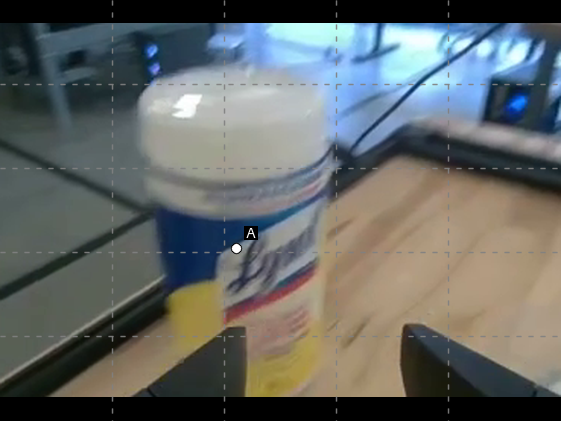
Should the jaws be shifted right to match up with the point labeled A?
No
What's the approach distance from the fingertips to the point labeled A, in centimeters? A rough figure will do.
~15 cm
